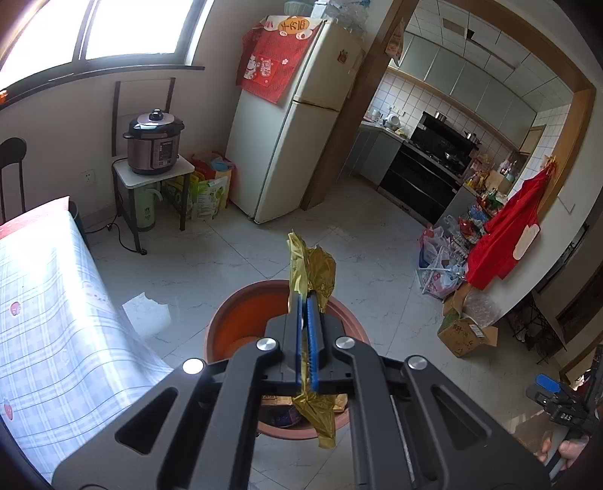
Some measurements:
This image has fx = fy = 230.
distance camera to the cream fridge near column 286, row 124:
3.7 ft.
depth at the pressure cooker near column 152, row 147:
2.6 ft.
distant one of the round red-brown trash bin near column 241, row 328, the point at column 351, row 236:
The point at column 351, row 236.
closer: the point at column 433, row 288 or the point at column 336, row 365:
The point at column 336, row 365.
point-to-point distance the pressure cooker near column 152, row 147–the cream fridge near column 286, row 124:
2.3 ft.
